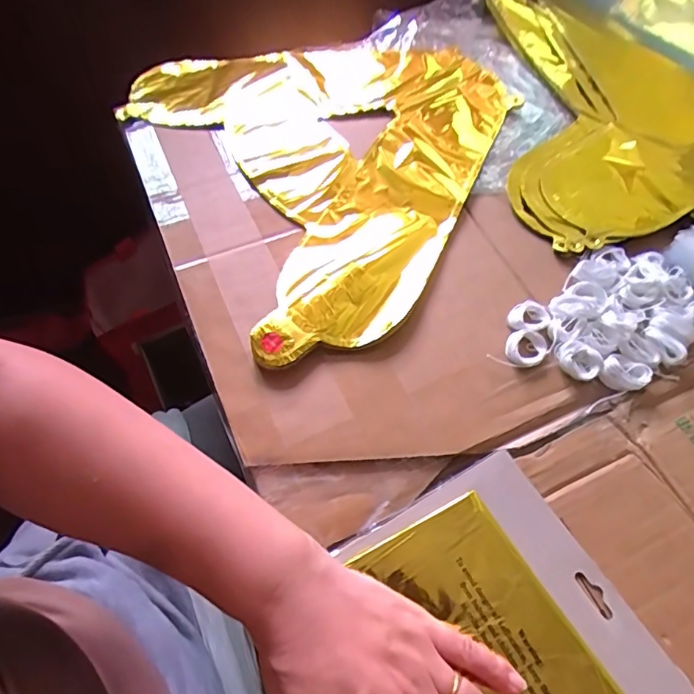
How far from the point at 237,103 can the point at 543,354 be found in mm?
414

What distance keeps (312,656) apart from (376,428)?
14.7 centimetres

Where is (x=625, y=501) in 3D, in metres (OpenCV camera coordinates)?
(0.179, 0.099, 0.339)

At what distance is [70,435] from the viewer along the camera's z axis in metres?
0.267

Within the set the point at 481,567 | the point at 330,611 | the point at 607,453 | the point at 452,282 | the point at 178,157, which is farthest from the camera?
the point at 178,157

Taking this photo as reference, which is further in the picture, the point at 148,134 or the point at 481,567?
the point at 148,134

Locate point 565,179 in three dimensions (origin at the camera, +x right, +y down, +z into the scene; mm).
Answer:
(204, -156, 492)

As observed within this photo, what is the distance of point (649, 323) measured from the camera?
404mm

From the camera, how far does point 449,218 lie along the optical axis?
0.458 m

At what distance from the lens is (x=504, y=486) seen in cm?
34.2

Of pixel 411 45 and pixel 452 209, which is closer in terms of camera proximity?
pixel 452 209

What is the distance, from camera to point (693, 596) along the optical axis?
1.018ft

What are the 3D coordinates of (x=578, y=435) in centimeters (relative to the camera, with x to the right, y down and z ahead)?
(15.9, 6.1, 36.4)

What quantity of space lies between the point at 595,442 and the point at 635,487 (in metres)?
0.036

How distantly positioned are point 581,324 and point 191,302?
0.983 feet

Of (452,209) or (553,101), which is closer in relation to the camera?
(452,209)

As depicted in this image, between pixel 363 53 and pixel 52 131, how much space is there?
0.363m

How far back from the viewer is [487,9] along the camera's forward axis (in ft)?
2.253

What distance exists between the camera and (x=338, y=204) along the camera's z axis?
472mm

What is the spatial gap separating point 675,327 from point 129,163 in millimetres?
558

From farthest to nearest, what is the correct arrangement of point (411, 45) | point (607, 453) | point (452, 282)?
point (411, 45) > point (452, 282) > point (607, 453)

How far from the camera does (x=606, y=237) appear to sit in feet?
1.478

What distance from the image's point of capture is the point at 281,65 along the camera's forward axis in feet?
1.959
